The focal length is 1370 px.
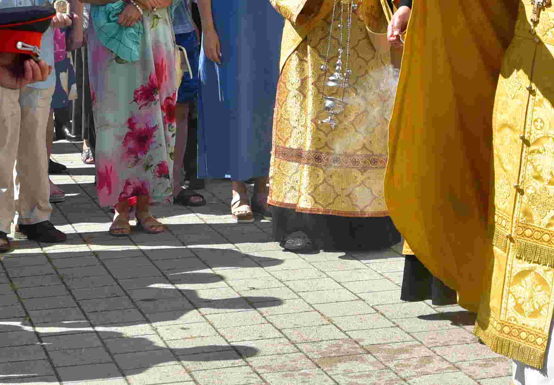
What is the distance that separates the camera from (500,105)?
4.89 metres

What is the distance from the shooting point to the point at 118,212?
8.33 meters

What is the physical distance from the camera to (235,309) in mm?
6542

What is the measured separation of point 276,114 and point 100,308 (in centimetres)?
187

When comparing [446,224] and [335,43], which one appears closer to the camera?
[446,224]

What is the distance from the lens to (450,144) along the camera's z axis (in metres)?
5.25

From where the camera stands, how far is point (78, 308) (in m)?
6.61

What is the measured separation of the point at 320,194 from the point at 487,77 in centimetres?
255

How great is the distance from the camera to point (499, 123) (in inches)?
192

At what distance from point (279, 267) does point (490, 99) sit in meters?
2.44

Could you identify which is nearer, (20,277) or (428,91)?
(428,91)

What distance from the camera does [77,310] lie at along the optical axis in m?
6.58

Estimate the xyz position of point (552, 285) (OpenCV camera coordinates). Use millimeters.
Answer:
(935, 315, 4642)

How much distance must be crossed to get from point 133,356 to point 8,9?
2.15 metres

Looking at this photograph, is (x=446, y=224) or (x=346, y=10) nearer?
(x=446, y=224)

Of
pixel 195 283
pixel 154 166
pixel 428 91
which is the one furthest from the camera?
pixel 154 166

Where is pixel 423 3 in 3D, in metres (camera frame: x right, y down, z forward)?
(0.56, -0.73, 5.21)

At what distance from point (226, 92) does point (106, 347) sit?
120 inches

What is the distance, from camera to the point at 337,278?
23.5ft

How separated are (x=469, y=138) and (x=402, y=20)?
1057mm

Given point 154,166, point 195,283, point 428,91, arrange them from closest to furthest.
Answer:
point 428,91
point 195,283
point 154,166

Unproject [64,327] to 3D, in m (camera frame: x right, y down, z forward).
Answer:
(-0.98, 0.62, 6.29)

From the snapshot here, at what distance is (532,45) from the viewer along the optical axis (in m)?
4.74
